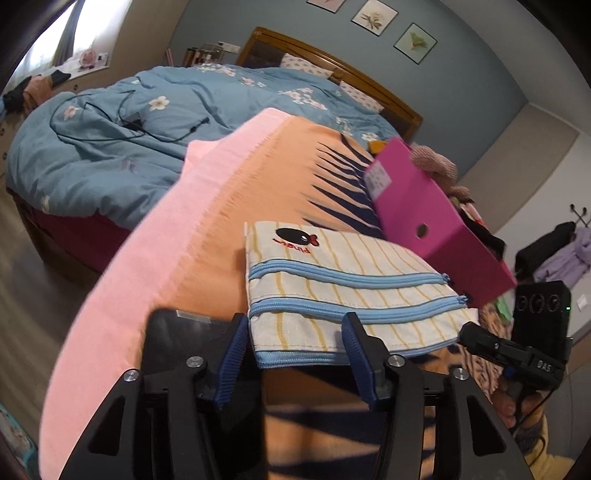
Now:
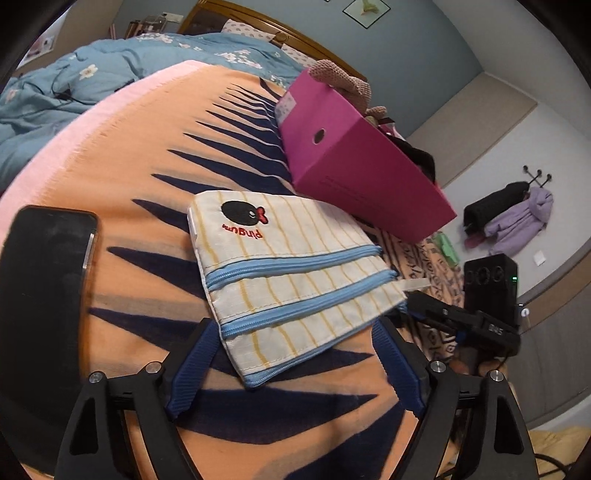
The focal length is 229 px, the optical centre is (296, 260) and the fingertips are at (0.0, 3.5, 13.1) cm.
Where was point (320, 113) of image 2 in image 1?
[420, 204]
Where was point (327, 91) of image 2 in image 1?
[425, 180]
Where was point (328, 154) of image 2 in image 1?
[433, 254]
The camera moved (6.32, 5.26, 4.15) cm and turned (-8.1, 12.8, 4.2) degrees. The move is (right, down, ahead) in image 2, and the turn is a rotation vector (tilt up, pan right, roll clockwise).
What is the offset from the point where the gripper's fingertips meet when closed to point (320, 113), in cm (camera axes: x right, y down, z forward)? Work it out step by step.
Same point in image 1: (420, 204)
Lens distortion: too large to triangulate
Depth ≈ 22.2 cm
Right of the camera ≈ 2.7 cm
Down from the camera ≈ -17.0 cm
From the fingertips = (right, down, depth) - fingertips = (2.7, -17.0, 22.2) - (0.0, 3.5, 13.1) = (2.7, -20.5, 9.1) cm
Would the fingertips close on that exact spot? no
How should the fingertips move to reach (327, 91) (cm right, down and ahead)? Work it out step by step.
Same point in image 1: (425, 180)
Lens distortion: too large to triangulate
Depth ≈ 21.8 cm
Right of the camera ≈ 3.7 cm
Down from the camera ≈ -20.3 cm
From the fingertips = (right, down, depth) - fingertips = (3.7, -20.3, 21.8) - (0.0, 3.5, 13.1) = (3.7, -23.8, 8.7) cm
Would the fingertips close on that exact spot? no
